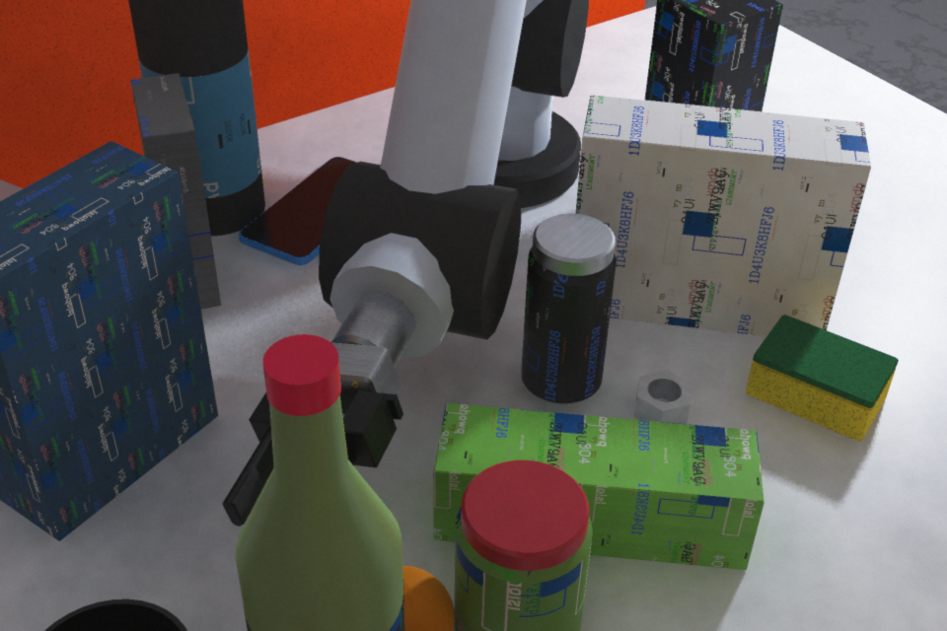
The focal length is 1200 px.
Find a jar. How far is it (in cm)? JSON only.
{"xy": [567, 308], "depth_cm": 82.6}
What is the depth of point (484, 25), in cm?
83.4
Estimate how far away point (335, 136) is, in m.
1.175
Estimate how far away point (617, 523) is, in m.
0.760
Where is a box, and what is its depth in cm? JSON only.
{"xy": [722, 210], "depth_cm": 88.7}
